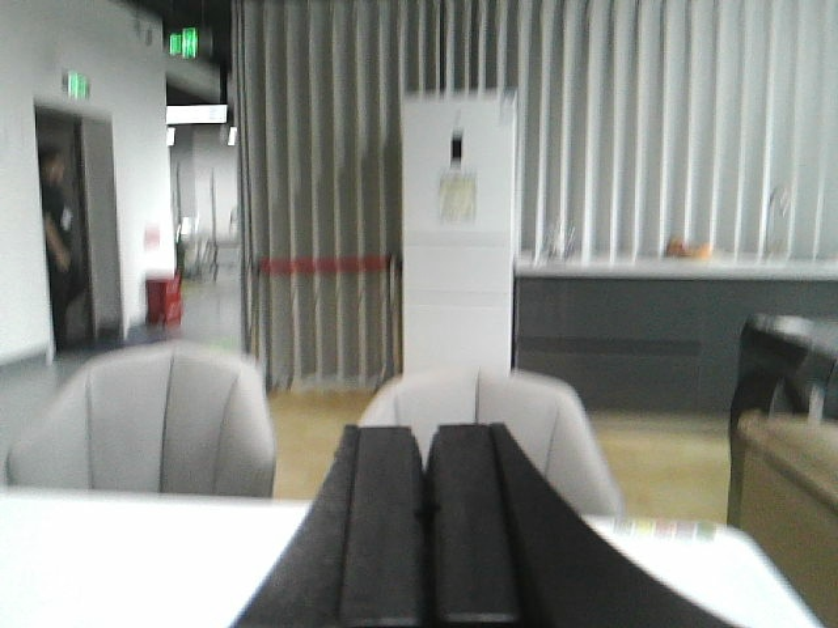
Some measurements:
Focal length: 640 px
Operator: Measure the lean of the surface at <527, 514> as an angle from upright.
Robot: ~84 deg.
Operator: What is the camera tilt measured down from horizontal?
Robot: ~10 deg.
